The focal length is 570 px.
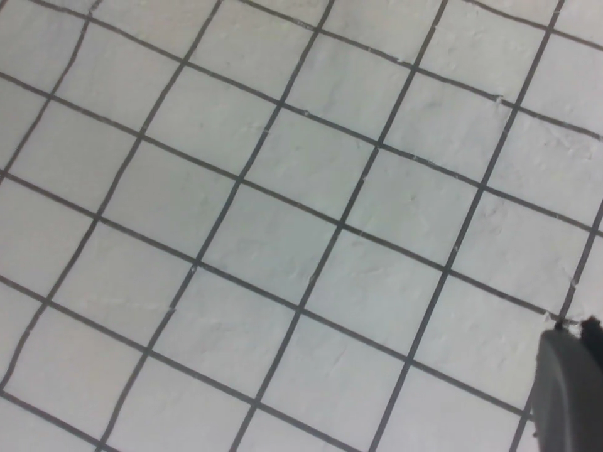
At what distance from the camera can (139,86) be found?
26.9 centimetres

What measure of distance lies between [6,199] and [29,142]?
27mm

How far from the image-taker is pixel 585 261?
8.82 inches

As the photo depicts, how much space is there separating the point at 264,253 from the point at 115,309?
2.53 inches

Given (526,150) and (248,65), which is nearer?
(526,150)

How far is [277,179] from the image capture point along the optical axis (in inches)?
9.83

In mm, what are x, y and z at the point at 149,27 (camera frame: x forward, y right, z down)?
(277, -71, -93)

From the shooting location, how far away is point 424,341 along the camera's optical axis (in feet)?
0.73

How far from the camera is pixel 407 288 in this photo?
23.0 cm

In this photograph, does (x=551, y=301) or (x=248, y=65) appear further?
(x=248, y=65)

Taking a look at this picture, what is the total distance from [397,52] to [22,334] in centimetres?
20.1

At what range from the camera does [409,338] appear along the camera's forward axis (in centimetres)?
22.5

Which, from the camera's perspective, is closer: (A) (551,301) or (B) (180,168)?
(A) (551,301)

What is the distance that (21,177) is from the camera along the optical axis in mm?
263

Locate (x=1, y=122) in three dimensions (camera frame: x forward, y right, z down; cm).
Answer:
(27.2, -13.4, -4.6)

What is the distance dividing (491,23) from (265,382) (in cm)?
18.8

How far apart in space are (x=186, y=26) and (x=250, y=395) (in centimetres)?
17.1

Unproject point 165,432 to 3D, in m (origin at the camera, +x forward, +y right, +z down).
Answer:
(0.226, -0.052, 0.080)

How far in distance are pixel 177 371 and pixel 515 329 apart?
0.14 meters

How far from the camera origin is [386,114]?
0.827 feet

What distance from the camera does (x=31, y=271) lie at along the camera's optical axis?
0.824ft
